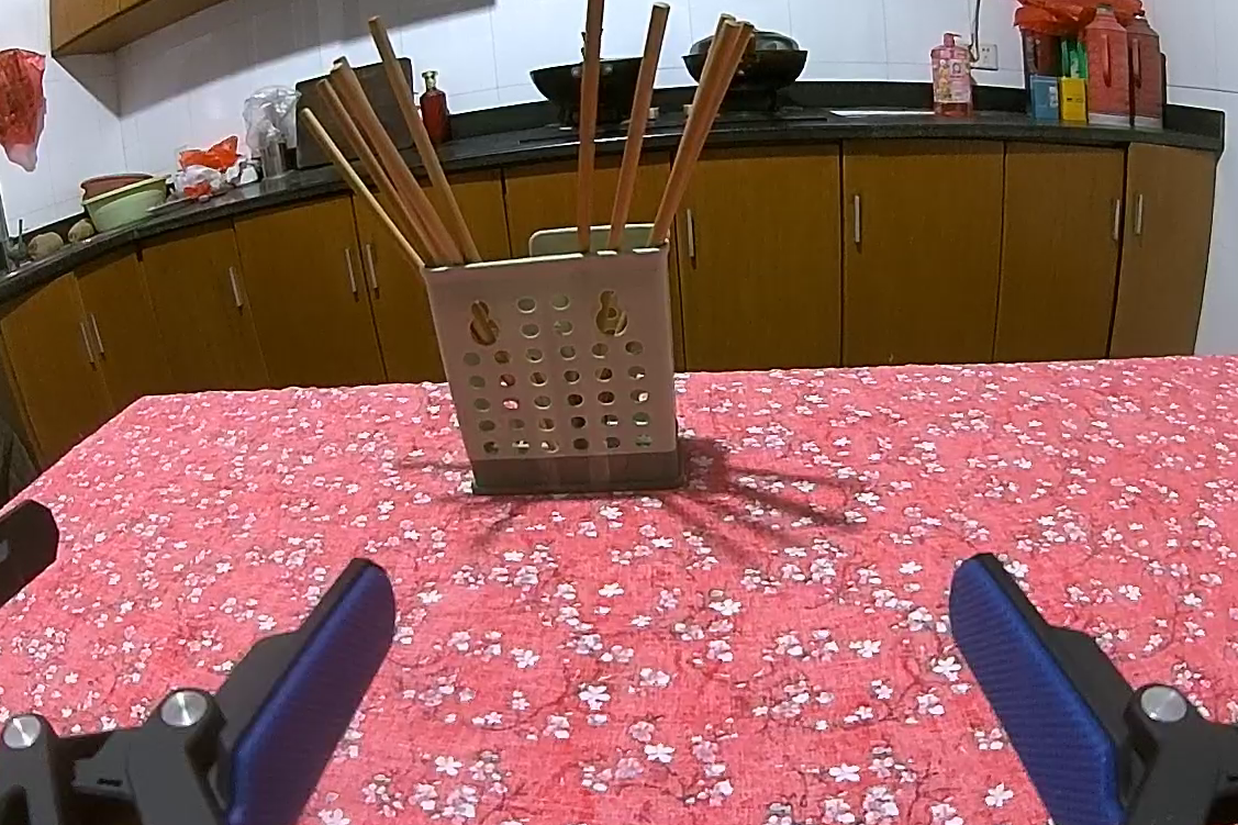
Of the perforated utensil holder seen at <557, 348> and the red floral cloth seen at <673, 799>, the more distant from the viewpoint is the perforated utensil holder.
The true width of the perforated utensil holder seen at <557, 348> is 13cm.
